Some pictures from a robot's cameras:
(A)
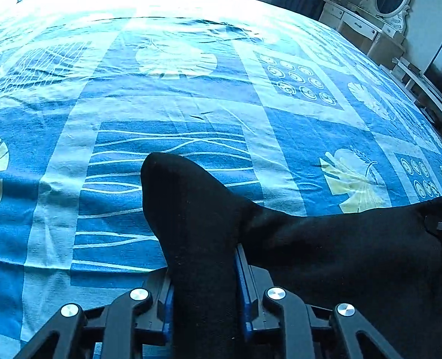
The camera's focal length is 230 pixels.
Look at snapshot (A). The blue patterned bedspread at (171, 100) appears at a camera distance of 24.2 centimetres.
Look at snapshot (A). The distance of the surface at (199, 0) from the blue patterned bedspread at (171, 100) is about 71.9 centimetres.
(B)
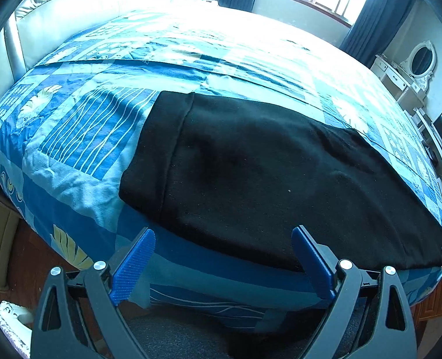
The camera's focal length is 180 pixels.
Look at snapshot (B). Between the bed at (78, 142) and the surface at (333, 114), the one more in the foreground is the bed at (78, 142).
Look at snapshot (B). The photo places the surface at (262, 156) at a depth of 16.3 centimetres.
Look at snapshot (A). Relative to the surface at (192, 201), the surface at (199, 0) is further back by 55.1 centimetres.
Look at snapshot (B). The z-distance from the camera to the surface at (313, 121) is 21.6 centimetres.
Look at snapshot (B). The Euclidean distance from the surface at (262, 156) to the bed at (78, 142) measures 22.2 centimetres.
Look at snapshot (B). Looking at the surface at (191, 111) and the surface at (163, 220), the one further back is the surface at (191, 111).
